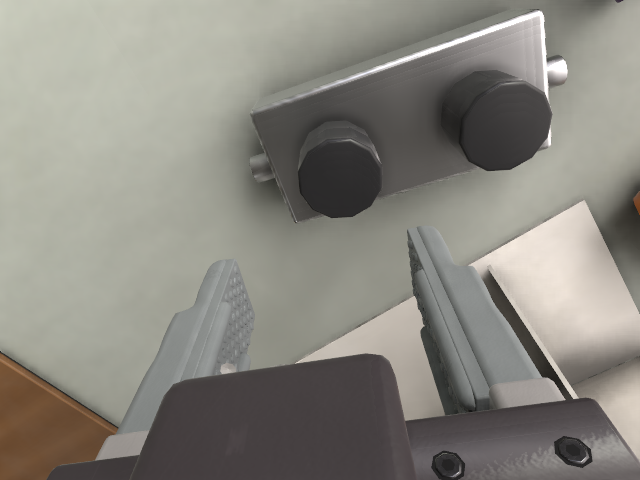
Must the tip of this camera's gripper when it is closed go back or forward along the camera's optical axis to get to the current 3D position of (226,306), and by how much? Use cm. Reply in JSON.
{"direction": "back", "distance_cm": 2.9}

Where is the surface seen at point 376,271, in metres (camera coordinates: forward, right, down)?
(0.348, 0.047, 0.026)

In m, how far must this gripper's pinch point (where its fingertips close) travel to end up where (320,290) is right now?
0.202

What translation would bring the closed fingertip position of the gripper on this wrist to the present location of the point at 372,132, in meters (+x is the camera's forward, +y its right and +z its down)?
(0.091, 0.029, -0.077)

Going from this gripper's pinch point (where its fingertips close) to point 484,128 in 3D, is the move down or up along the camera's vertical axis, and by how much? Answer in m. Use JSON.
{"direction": "up", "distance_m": 0.067}

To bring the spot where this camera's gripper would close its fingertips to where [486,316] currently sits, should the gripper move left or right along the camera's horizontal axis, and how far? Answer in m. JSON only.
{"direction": "right", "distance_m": 0.038}

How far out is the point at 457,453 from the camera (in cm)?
6.3

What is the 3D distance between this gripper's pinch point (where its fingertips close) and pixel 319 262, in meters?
0.186

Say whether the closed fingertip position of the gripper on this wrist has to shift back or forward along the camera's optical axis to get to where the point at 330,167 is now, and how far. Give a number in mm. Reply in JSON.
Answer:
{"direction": "forward", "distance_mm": 52}

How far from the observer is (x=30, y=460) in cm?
46.0

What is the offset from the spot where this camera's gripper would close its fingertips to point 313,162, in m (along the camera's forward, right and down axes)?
(0.051, -0.006, -0.052)

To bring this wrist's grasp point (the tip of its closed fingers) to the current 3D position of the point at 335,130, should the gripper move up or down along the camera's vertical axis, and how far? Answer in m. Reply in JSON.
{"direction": "up", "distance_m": 0.071}

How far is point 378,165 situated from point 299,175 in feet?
0.133

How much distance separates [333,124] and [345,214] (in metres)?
0.051

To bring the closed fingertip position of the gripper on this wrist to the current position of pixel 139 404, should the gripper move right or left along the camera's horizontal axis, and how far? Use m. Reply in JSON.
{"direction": "left", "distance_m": 0.045}

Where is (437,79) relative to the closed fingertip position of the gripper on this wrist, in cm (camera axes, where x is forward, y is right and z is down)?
(7.6, 6.4, -10.4)

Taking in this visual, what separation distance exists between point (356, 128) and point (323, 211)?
5.1 centimetres

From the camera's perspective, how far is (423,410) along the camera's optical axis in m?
0.430

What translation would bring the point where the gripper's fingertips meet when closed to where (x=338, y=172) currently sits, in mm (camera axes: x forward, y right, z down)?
(54, 7, -47)

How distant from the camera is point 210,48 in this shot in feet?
0.865
